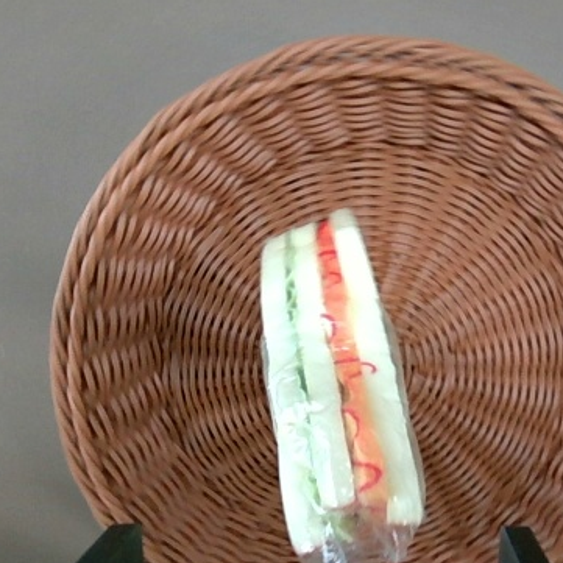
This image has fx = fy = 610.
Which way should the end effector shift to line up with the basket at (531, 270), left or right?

Right

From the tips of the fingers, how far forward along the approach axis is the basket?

~6 inches

